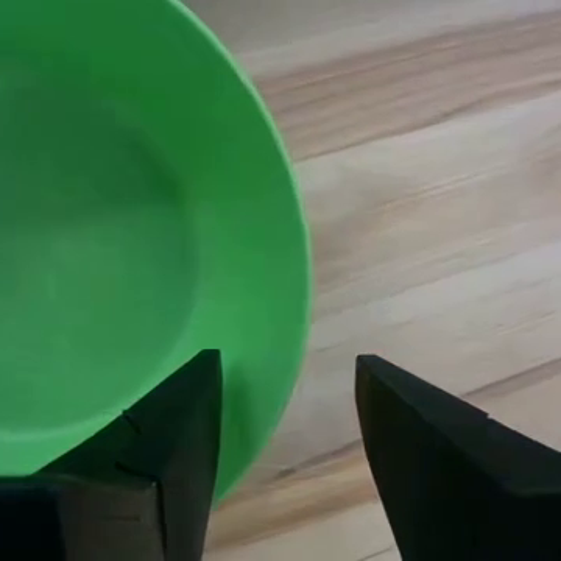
Check the wrist cam and decide if the hand goes up or down to aim at the bright green round plastic bowl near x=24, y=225. -> Up.
Advance the TCP 1.5 cm along its approach direction: would it remain short of the bright green round plastic bowl? True or false? -> True.
The bright green round plastic bowl: left or right of the hand? -> Left.
